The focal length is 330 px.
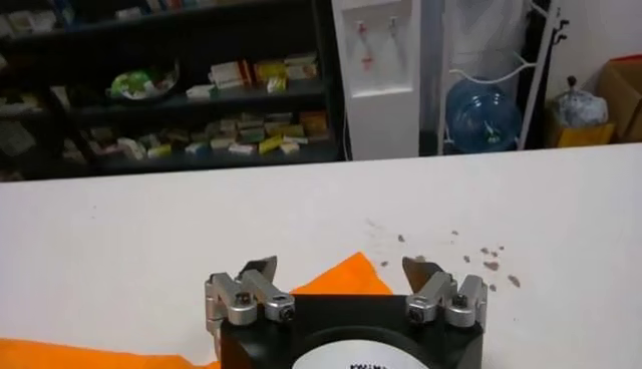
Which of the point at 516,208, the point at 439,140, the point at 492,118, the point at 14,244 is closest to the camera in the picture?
the point at 516,208

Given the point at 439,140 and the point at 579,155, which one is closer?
the point at 579,155

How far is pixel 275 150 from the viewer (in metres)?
1.667

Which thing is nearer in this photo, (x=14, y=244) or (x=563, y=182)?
(x=563, y=182)

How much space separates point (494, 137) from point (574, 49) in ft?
1.903

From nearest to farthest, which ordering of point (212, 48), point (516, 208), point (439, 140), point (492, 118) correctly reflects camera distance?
point (516, 208), point (492, 118), point (439, 140), point (212, 48)

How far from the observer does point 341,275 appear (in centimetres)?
27.6

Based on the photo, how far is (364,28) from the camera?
1172 millimetres

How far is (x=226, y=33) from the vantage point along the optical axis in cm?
159.7

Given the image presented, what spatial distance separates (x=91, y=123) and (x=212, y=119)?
72.8cm

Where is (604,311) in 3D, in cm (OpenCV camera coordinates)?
(19.0, 8.5, 22.1)

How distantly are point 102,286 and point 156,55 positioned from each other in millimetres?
1736

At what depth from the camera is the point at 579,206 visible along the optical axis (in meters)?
0.291

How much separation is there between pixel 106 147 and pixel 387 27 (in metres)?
1.765

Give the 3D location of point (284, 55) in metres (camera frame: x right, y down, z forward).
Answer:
(-0.202, -0.647, 1.631)

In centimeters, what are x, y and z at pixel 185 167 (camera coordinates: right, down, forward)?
(-72.6, -9.2, 169.9)

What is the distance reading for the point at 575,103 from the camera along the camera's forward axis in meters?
1.362

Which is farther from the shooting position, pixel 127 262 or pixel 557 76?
pixel 557 76

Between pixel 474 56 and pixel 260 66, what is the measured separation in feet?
3.335

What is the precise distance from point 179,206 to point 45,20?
183.7 centimetres

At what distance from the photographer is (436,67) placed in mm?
1563

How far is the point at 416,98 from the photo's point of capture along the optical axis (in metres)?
1.317

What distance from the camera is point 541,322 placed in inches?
8.75
